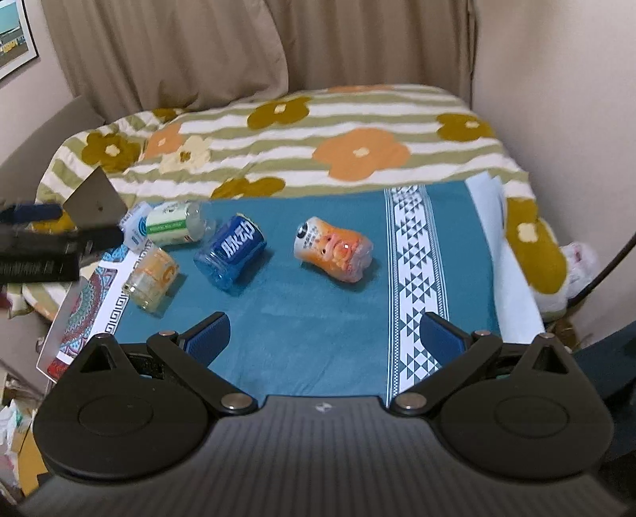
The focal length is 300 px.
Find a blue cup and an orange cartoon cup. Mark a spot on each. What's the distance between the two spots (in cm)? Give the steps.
Blue cup: pixel (230, 252), depth ≈ 35.1 cm
Orange cartoon cup: pixel (334, 254), depth ≈ 33.3 cm
Offset across the image ≈ 12.6 cm
Depth offset = 35.1 - 33.3 = 1.8 cm
Straight-line distance = √(offset across the image² + depth offset²) = √(12.6² + 1.8²) = 12.7 cm
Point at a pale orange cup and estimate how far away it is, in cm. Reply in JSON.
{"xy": [153, 278], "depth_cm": 35.8}
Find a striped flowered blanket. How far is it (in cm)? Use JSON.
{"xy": [318, 135], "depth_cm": 93.9}
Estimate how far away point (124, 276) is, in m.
0.437
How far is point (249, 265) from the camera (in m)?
0.398
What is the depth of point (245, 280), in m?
0.385
